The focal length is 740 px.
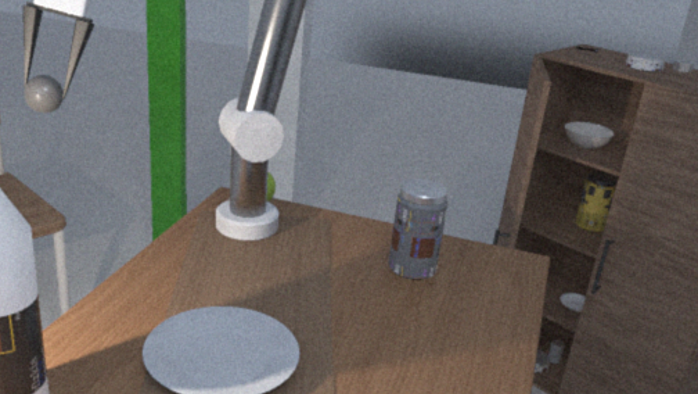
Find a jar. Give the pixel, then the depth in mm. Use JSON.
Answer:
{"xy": [418, 229], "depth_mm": 1174}

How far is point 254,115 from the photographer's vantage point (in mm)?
1195

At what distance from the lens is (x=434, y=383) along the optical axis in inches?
38.34

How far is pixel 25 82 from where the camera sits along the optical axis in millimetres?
1076

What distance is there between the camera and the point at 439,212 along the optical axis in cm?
117.2

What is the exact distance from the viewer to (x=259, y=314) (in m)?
1.043

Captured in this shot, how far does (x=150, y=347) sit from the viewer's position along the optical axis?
94.7 centimetres

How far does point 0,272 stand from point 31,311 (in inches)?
2.68

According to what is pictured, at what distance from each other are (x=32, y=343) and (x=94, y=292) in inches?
11.80

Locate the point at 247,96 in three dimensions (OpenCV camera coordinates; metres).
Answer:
(-0.168, -0.165, 1.209)

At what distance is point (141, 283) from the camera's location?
1.123 meters

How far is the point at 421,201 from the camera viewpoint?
1159 millimetres

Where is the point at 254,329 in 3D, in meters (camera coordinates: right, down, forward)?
(-0.133, 0.186, 1.022)

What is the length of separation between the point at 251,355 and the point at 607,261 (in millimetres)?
1244
